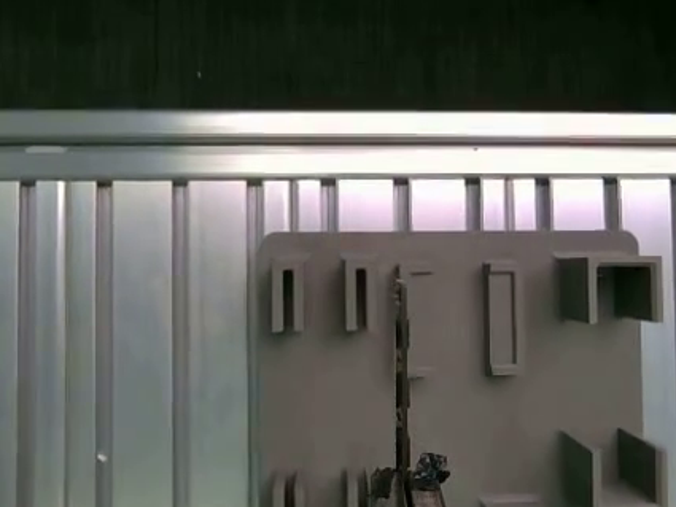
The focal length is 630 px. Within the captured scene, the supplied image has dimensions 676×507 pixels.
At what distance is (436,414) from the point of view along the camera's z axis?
1.098 ft

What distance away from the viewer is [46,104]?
112.7cm

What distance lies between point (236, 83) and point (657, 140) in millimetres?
905

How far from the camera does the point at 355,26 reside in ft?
3.790

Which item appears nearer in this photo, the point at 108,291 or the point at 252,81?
the point at 108,291

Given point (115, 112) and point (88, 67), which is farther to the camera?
point (88, 67)

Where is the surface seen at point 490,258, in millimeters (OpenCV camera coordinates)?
(82, 2, 336)

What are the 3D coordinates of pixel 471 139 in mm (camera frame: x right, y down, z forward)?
(74, -63, 344)

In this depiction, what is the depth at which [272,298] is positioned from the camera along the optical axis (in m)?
0.310

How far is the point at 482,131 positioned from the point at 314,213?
0.103 metres

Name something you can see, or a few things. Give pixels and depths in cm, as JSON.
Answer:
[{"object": "holders", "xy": [501, 320], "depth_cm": 32.7}, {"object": "grey plate", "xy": [557, 390], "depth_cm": 33.6}]

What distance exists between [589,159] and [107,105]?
983mm

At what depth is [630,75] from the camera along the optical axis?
118.5cm

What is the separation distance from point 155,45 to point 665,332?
1032 millimetres

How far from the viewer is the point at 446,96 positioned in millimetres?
1160

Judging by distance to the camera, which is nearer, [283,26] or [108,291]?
[108,291]

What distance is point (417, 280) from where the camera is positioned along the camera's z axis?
0.326 metres

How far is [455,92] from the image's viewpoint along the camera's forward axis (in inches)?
45.70
